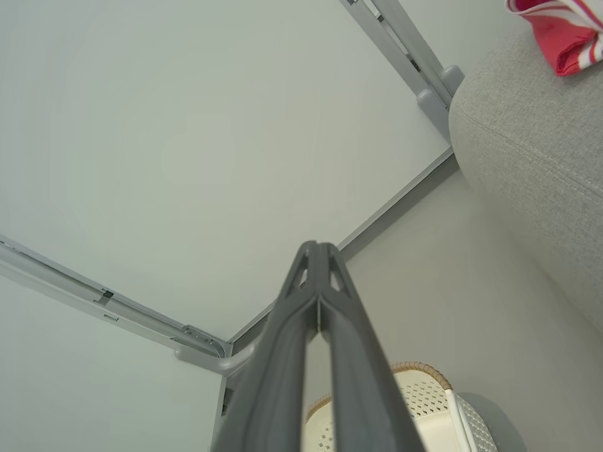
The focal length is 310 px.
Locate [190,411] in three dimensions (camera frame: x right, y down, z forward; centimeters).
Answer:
(-29.4, 49.0, 80.6)

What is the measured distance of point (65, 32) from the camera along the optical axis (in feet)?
1.875

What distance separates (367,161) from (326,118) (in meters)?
0.148

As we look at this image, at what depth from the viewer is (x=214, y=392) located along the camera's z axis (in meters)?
0.894

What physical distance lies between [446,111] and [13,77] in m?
0.913

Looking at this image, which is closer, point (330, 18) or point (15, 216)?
point (330, 18)

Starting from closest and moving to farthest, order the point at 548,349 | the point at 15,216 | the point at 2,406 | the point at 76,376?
the point at 548,349
the point at 2,406
the point at 76,376
the point at 15,216

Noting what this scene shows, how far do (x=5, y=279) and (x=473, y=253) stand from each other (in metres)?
1.046

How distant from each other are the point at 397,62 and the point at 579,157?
52.0cm

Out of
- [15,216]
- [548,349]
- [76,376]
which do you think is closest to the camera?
[548,349]

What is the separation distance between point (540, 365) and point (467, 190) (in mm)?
409

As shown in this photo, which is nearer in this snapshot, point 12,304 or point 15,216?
point 12,304

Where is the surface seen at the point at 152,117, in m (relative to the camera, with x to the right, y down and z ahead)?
(-0.323, -0.235, 0.668)

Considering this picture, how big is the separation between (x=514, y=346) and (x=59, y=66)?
0.972 meters

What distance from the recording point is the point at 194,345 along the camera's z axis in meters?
0.986

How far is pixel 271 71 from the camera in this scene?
2.086ft

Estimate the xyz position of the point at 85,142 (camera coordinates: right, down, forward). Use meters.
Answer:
(-0.485, -0.186, 0.685)

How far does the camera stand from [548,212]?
0.242 metres

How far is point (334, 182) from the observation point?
77.4 centimetres

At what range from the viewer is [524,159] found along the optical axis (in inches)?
10.34

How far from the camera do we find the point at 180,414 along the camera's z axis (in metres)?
0.787

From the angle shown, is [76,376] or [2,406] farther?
[76,376]

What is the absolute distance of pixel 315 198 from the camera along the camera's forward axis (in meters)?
0.794
